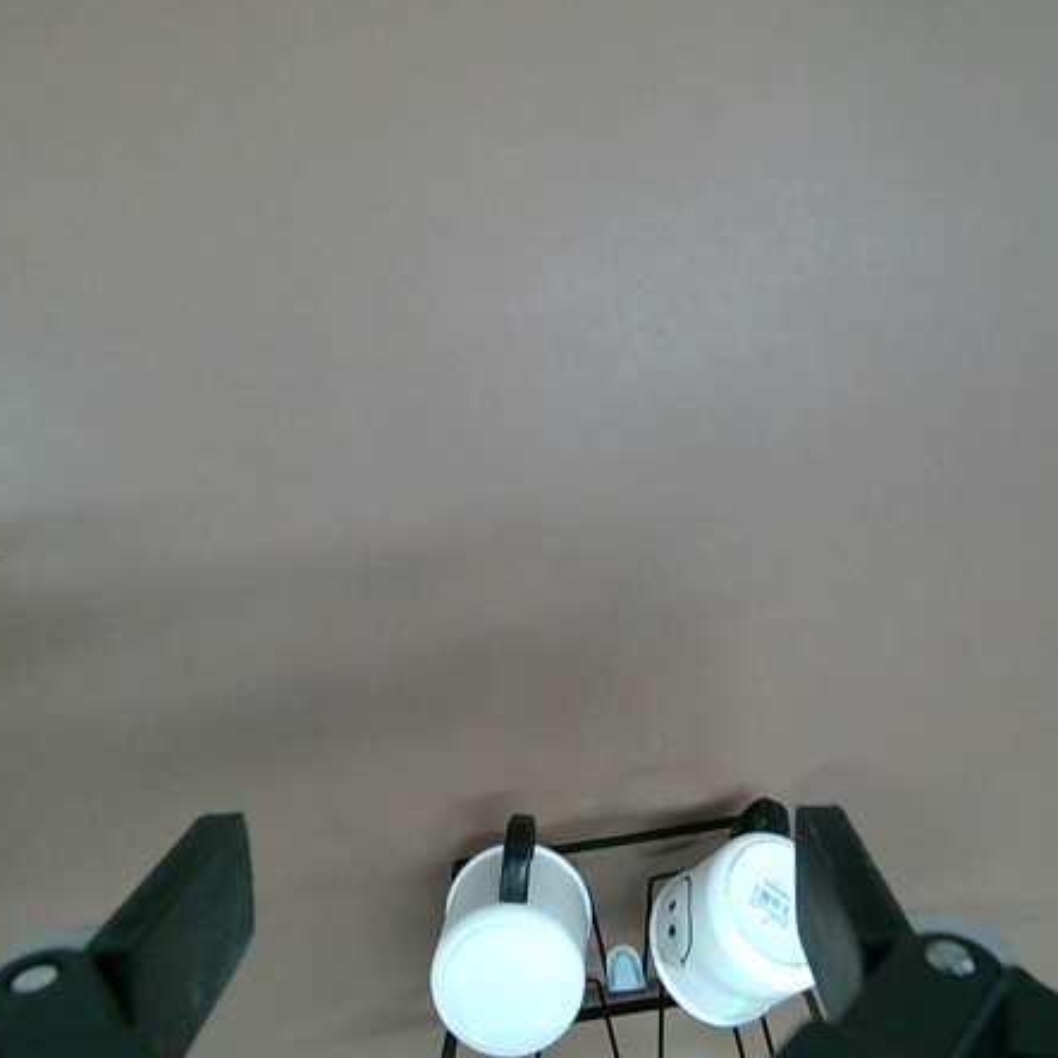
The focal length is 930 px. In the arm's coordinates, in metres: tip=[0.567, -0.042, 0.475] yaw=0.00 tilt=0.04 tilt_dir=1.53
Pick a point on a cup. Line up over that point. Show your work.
Cup: at (509, 963)
Going straight down, the gripper lands at: (563, 522)
Gap right in the image ≈ -0.031 m
Gap up in the image ≈ -0.229 m
Image right, in the arm's axes = (cos(yaw), sin(yaw)) = (cos(0.00), sin(0.00)) = (1.000, 0.000)
Image up, in the arm's axes = (-sin(yaw), cos(yaw)) = (0.000, 1.000)
Move = gap right × image right + gap up × image up = -0.031 × (1.000, 0.000) + (-0.229) × (0.000, 1.000) = (-0.031, -0.229) m
Goal = tip + move = (0.567, -0.042) + (-0.031, -0.229) = (0.536, -0.271) m
Length of the move = √((-0.031)² + (-0.229)²) = 0.231 m
Lined up to begin with (within 0.02 m)? 0.231 ≥ 0.02, so no
